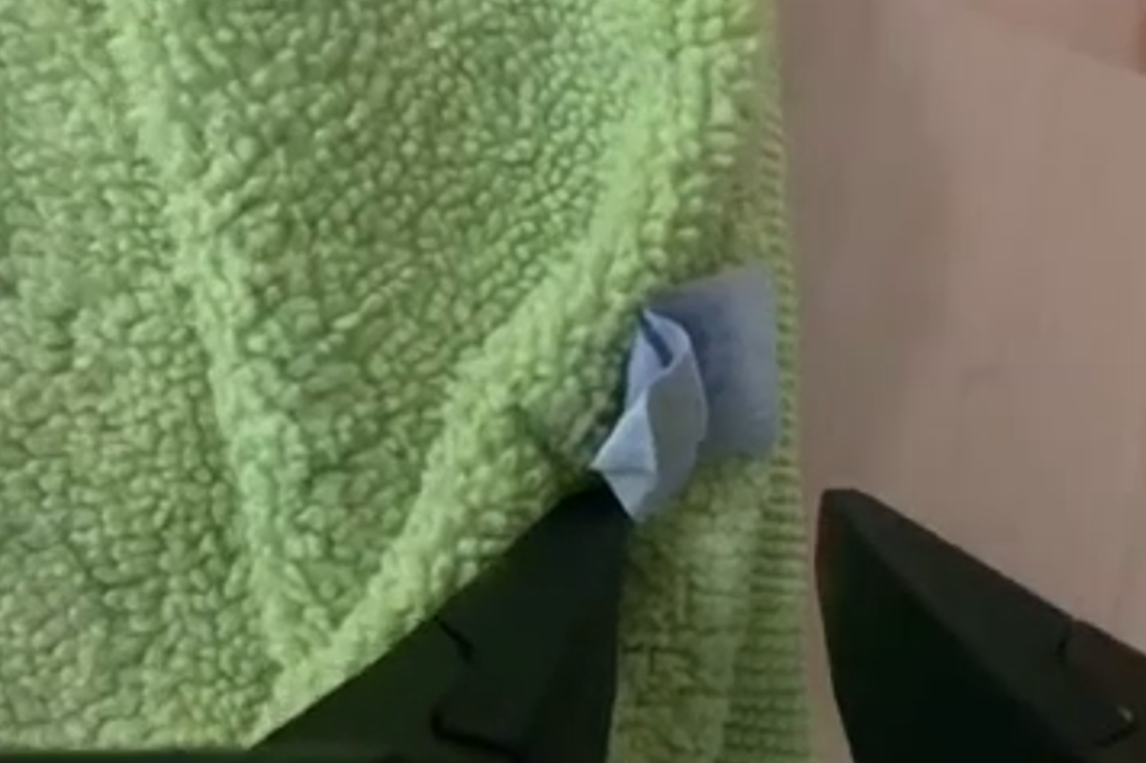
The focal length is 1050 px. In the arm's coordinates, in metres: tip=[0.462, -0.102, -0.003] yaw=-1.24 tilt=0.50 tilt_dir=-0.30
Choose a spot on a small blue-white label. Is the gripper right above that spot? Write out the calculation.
Small blue-white label: pixel (658, 407)
Going straight down, the gripper lands at: (732, 542)
Error right in the image ≈ -0.010 m
Error up in the image ≈ 0.014 m
Image right, in the arm's axes = (cos(yaw), sin(yaw)) = (cos(-1.24), sin(-1.24)) = (0.325, -0.946)
Image up, in the arm's axes = (-sin(yaw), cos(yaw)) = (0.946, 0.325)
Move = error right * image right + error up * image up = -0.010 * (0.325, -0.946) + 0.014 * (0.946, 0.325) = (0.010, 0.014) m
New position = tip + move = (0.462, -0.102) + (0.010, 0.014) = (0.472, -0.088) m
Distance to move = sqrt(0.010^2 + 0.014^2) = 0.017 m
Lined up (within 0.02 m)? 0.017 < 0.02, so yes
